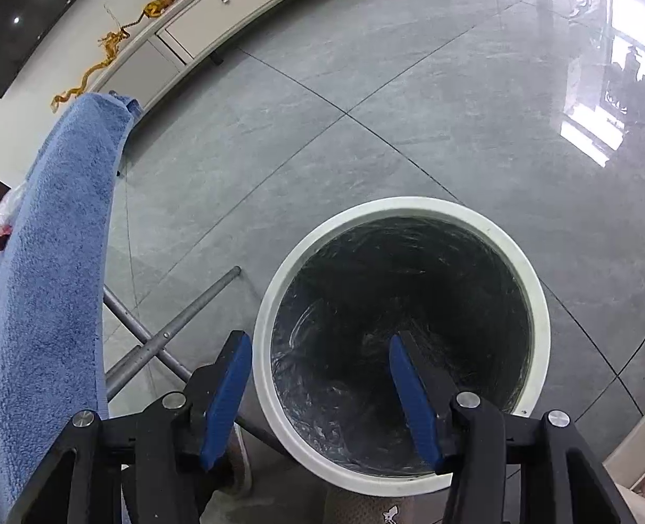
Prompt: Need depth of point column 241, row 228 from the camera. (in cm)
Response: 75.2 cm, roughly.

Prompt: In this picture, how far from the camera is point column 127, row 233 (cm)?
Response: Depth: 104.4 cm.

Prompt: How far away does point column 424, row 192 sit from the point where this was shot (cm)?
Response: I'd estimate 57.6 cm.

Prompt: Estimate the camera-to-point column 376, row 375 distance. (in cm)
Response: Roughly 40.6 cm.

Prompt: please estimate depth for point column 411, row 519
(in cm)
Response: Around 33.1 cm.

